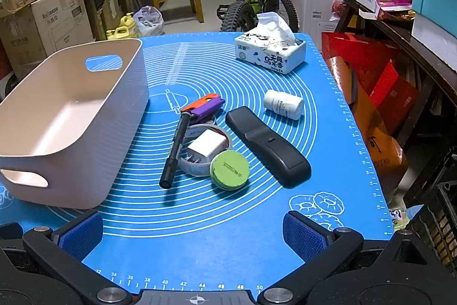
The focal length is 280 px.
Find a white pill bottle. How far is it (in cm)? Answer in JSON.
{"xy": [287, 105], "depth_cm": 43.0}
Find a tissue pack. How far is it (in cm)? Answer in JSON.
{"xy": [262, 50], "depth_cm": 55.6}
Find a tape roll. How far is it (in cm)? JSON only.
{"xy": [191, 168], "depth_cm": 37.8}
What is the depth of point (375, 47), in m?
0.973
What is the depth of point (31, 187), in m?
0.322
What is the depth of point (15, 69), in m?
1.102
